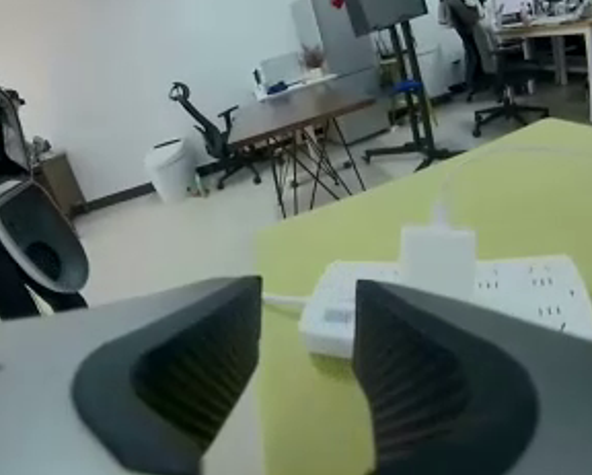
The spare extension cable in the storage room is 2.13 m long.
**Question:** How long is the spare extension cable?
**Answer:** 2.13 m

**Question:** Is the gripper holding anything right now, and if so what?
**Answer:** Nothing, the jaws are empty

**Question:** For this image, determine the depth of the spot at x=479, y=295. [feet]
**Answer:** The camera is separated from the spot at x=479, y=295 by 0.7 ft.

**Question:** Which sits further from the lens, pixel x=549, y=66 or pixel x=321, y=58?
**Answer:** Comparing how far pixel x=321, y=58 and pixel x=549, y=66 are from the camera, the farther is pixel x=549, y=66.

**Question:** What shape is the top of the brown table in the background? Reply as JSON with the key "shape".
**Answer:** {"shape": "rectangular"}

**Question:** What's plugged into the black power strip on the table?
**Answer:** The power strip is white, not black, and a white adapter with a cable is plugged into it.

